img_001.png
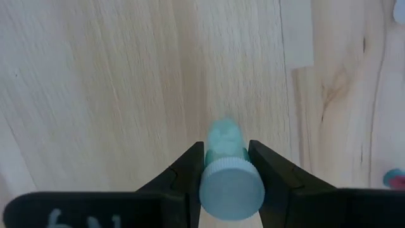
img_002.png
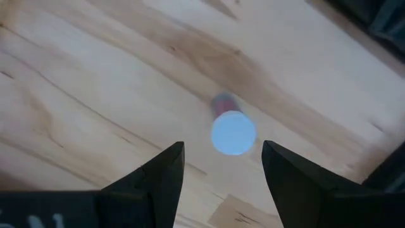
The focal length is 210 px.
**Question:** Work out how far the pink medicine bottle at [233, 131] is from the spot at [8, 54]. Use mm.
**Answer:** 189 mm

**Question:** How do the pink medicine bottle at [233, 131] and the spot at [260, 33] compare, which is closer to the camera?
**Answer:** the pink medicine bottle at [233, 131]

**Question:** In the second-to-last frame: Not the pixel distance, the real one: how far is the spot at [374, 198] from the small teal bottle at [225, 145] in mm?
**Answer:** 69 mm

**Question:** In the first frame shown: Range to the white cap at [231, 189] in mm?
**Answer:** 81 mm

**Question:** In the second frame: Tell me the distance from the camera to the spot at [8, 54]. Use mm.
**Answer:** 163 mm

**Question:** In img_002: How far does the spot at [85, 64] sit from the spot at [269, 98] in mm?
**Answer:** 157 mm

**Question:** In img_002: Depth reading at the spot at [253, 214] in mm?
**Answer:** 217 mm

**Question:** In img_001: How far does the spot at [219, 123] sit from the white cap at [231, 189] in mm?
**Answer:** 63 mm

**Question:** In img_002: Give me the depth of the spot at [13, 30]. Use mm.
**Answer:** 158 mm

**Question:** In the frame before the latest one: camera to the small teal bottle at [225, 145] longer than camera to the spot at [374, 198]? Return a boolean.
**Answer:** true

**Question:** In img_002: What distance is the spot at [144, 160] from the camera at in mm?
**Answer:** 195 mm

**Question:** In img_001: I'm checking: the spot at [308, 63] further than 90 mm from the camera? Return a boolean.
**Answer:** true

